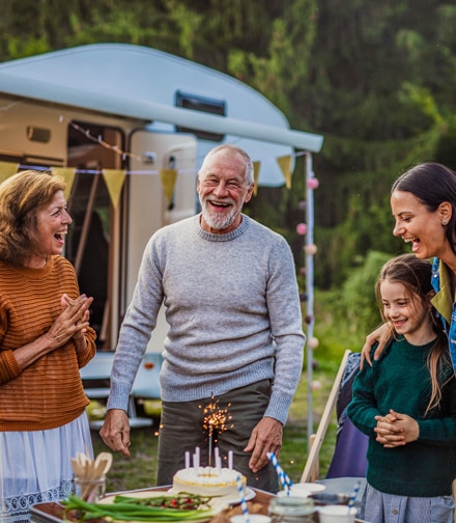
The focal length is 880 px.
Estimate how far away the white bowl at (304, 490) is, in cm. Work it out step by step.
Opposite edges: (280, 490), (324, 490)
Real size ≈ 11.6 cm
Size in the image = 324 - 280 = 44 px
Distance = focal length · real size / size in the image = 880 · 11.6 / 44 = 232.0 cm
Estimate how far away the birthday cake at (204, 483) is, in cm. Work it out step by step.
Opposite edges: (172, 481), (246, 481)
Real size ≈ 20.1 cm
Size in the image = 246 - 172 = 74 px
Distance = focal length · real size / size in the image = 880 · 20.1 / 74 = 239.0 cm
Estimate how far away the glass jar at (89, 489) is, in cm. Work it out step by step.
Opposite edges: (73, 489), (105, 489)
Real size ≈ 8.0 cm
Size in the image = 105 - 73 = 32 px
Distance = focal length · real size / size in the image = 880 · 8.0 / 32 = 220.0 cm
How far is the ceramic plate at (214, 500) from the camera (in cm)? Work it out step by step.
Opposite edges: (167, 495), (255, 493)
Real size ≈ 23.8 cm
Size in the image = √((255 - 167)² + (495 - 493)²) = 88 px
Distance = focal length · real size / size in the image = 880 · 23.8 / 88 = 238.0 cm
